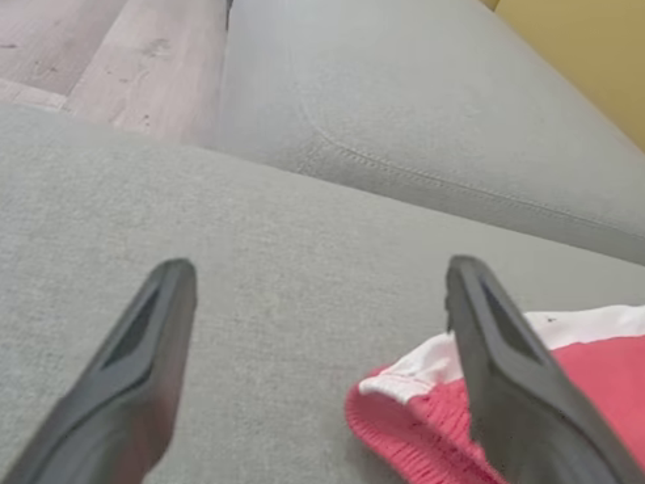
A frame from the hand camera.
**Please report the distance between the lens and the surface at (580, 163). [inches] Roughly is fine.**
28 in

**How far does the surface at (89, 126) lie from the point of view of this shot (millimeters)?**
396 mm

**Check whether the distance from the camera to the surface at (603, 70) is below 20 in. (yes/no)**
no

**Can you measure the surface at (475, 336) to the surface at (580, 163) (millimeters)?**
680 mm

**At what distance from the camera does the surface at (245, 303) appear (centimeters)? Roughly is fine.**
29 cm

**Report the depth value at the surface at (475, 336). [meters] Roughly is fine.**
0.09 m

